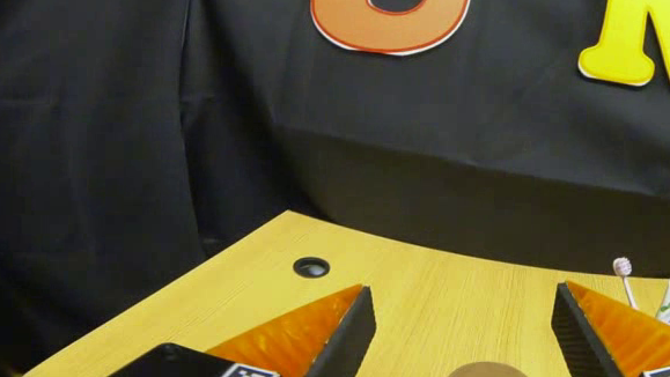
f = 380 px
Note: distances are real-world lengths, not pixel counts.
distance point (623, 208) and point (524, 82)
approximately 267 mm

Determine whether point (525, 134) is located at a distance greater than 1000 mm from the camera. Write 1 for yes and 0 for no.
0

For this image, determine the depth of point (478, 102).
approximately 480 mm

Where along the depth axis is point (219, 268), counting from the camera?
approximately 514 mm

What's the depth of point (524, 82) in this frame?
approximately 439 mm

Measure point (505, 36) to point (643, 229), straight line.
approximately 406 mm

